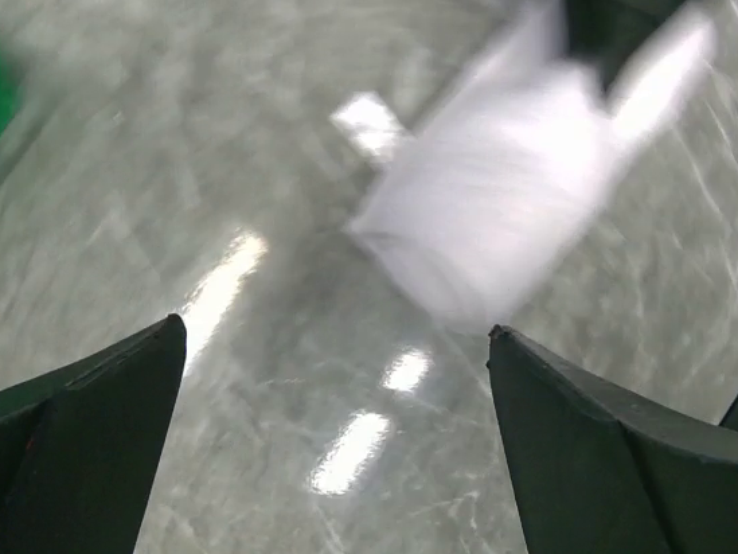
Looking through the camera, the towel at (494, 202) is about 13.3 inches away.
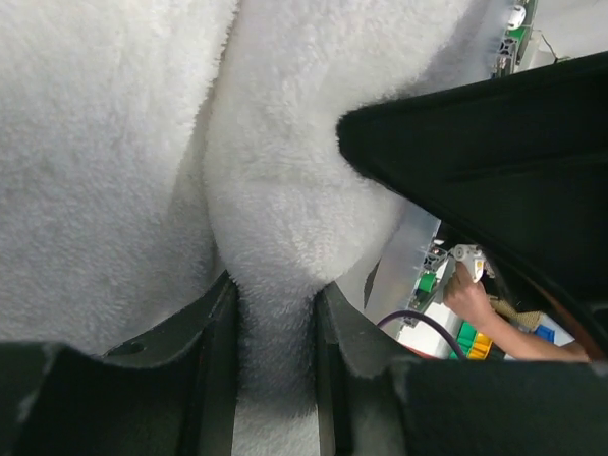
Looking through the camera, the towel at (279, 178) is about 4.8 inches away.
